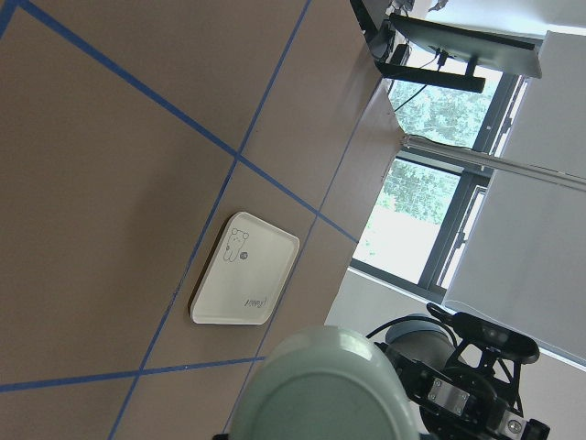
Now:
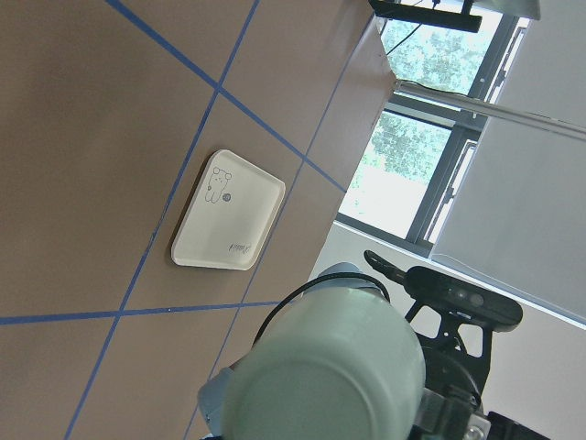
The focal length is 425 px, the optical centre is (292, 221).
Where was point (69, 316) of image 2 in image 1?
[92, 378]
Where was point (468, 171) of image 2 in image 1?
[478, 217]
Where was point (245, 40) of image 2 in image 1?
[263, 112]
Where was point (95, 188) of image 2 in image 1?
[123, 255]
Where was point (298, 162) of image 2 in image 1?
[311, 218]
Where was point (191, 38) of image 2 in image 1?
[214, 114]
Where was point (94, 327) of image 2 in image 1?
[115, 388]
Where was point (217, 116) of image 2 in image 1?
[236, 182]
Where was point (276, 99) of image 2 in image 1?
[291, 161]
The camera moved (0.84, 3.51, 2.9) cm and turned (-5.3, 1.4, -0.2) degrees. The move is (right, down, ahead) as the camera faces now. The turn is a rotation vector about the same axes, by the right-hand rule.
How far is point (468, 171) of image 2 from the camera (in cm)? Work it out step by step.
Match in image 1: (478, 217)
Lens distortion: small
Corrected for the turn = (478, 217) rotated by (5.3, -1.4, 0.2) degrees = (467, 178)
Disparity in y = 178 − 171 = 7 px, too small to triangulate
Estimated depth ≈ 237.7 cm
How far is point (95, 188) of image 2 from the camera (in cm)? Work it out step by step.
Match in image 1: (123, 255)
Lens distortion: small
Corrected for the turn = (123, 255) rotated by (5.3, -1.4, 0.2) degrees = (111, 215)
Disparity in y = 215 − 188 = 27 px
Pixels from centre = 215 − 221 = -6 px
Depth = (focal length × move down − pixels from centre × move ahead) / disparity = (425 × 3.51 − (-6) × 2.9) / 27 = (1491.75 − (-17.4)) / 27 = 1509.15 / 27 = 55.9 cm
